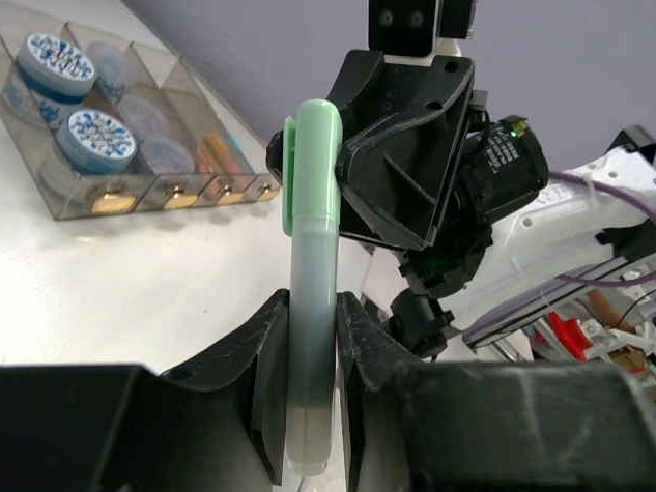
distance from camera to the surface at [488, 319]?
0.826 meters
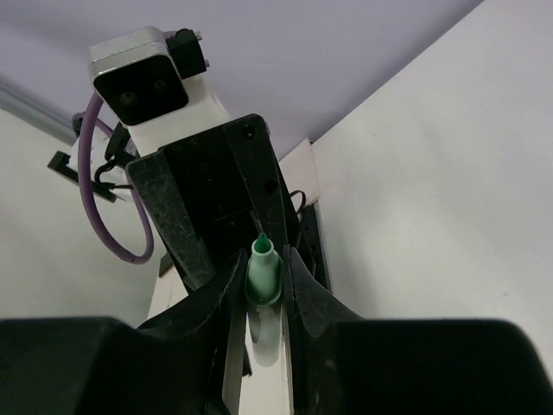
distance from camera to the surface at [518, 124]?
0.379 meters
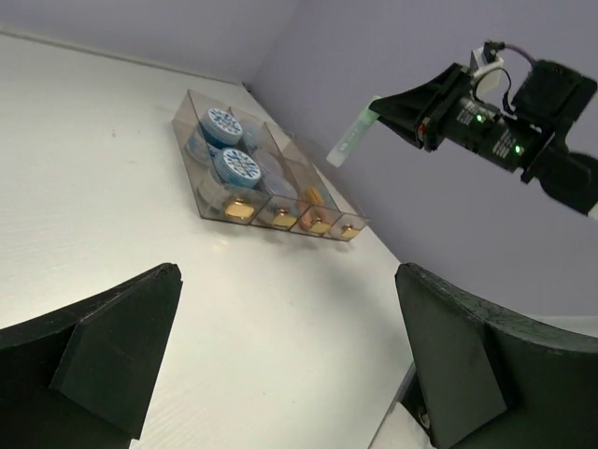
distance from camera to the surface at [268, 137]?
0.643 meters
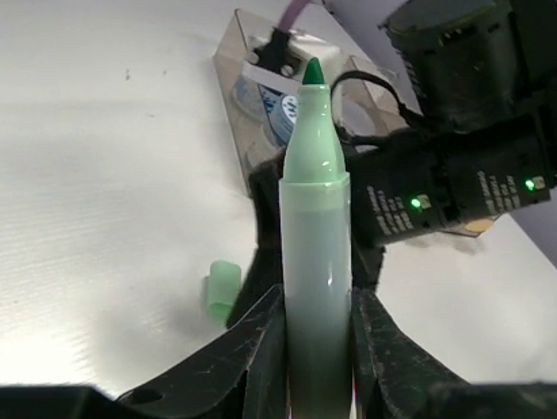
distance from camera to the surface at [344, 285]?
0.118 meters
